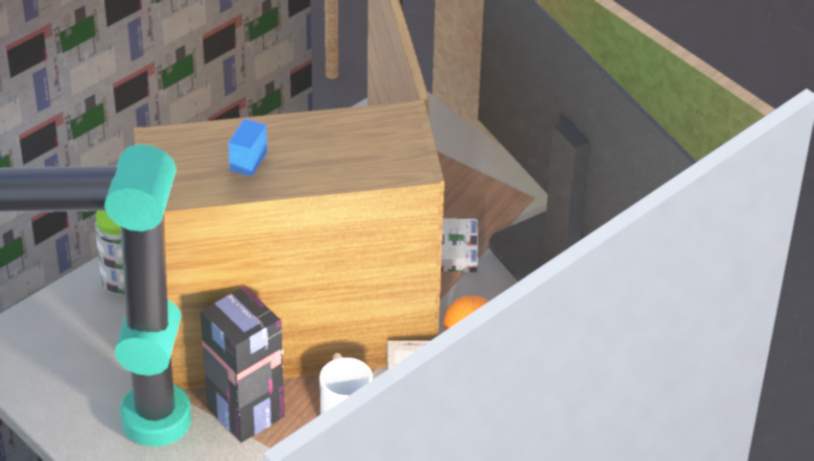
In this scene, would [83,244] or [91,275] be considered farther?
[83,244]

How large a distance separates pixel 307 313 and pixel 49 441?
1.321 ft

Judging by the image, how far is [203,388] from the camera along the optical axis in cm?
321.6

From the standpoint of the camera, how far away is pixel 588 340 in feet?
9.49

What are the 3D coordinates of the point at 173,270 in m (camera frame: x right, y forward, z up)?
(-0.316, 3.040, -0.054)

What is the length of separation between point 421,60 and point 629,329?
225.6 cm

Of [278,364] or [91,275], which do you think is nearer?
[278,364]

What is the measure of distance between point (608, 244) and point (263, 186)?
0.49 metres

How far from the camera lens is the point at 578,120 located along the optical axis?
3190 millimetres

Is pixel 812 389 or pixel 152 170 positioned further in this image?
pixel 812 389

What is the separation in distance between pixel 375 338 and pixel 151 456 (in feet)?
1.18

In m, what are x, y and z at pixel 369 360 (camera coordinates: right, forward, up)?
(-0.054, 3.235, -0.187)

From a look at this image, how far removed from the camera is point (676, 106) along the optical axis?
3312 mm

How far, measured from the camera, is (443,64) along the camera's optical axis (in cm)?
373.7

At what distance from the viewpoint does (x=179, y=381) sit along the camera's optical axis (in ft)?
10.50

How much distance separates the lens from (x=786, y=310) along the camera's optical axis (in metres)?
4.61

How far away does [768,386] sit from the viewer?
175.58 inches
